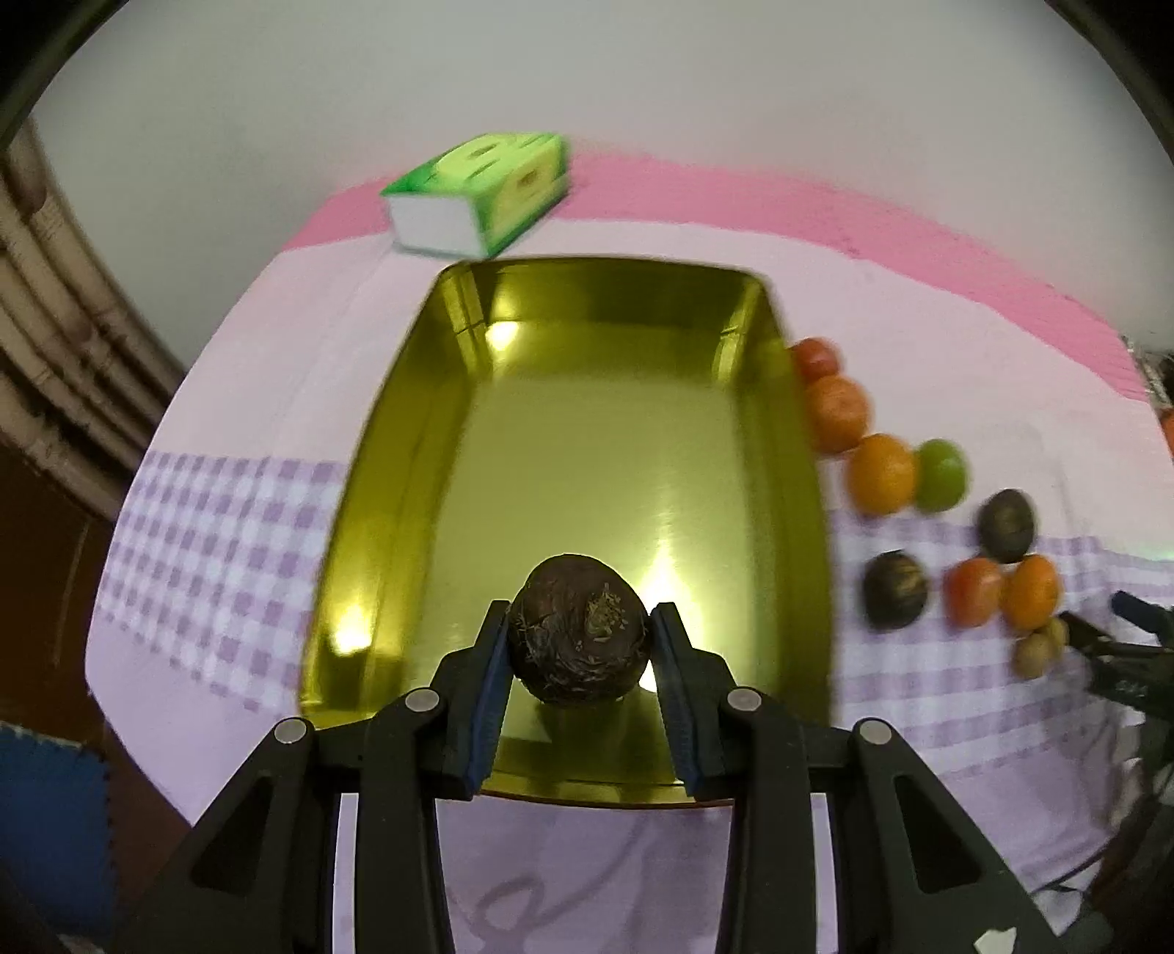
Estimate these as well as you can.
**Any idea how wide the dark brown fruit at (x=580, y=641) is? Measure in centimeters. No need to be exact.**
3 cm.

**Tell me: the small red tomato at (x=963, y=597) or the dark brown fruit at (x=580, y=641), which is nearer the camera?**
The dark brown fruit.

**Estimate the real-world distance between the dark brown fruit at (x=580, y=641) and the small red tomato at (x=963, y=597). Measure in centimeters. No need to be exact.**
18 cm.

